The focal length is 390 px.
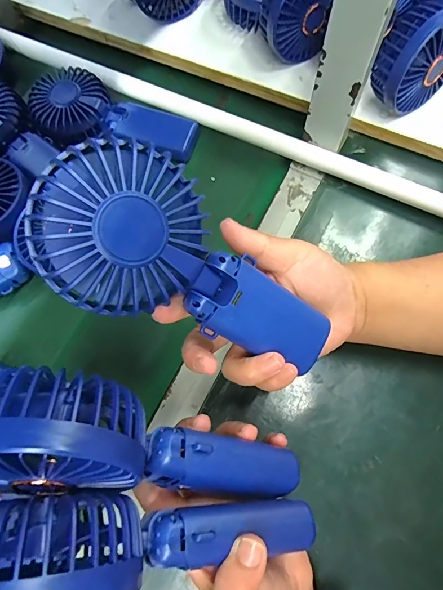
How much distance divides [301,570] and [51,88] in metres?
0.48

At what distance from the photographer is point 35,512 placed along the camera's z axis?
0.564 feet

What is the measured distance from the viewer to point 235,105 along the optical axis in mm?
444

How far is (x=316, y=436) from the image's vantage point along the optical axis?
318 millimetres

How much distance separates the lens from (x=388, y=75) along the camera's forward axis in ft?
1.16

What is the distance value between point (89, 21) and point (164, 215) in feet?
1.37

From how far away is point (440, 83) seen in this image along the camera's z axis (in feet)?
1.25

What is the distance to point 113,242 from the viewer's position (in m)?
0.17

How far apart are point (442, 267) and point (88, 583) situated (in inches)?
11.21

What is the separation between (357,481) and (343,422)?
0.04m

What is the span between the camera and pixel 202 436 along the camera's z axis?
21.8 centimetres

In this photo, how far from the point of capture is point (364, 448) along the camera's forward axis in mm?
314

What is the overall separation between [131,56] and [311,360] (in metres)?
0.43

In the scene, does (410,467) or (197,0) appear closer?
(410,467)

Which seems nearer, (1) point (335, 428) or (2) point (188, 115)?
(1) point (335, 428)

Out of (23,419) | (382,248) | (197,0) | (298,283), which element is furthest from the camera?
(197,0)

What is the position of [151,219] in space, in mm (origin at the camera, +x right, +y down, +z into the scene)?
(-32, -35, 181)

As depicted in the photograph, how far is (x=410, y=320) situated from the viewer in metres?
0.28

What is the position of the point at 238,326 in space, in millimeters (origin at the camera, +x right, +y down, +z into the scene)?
(10, 18, 221)

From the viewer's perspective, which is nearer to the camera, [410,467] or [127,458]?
[127,458]

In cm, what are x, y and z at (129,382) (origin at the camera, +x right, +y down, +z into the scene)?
(-8.0, 7.6, 33.9)

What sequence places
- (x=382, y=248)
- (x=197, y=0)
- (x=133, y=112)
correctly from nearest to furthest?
1. (x=382, y=248)
2. (x=133, y=112)
3. (x=197, y=0)

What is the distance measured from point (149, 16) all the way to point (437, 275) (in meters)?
0.41
